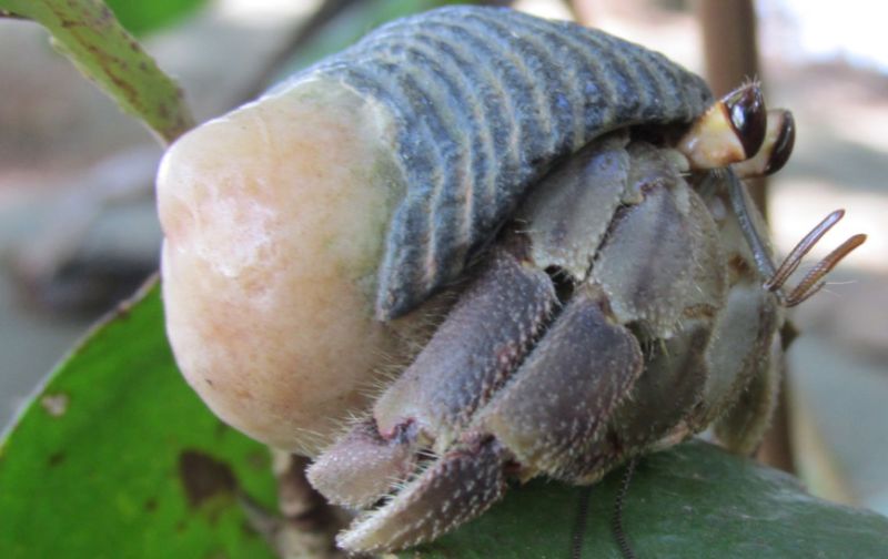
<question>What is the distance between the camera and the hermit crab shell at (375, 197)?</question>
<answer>It's roughly 0.082 m from the lens.</answer>
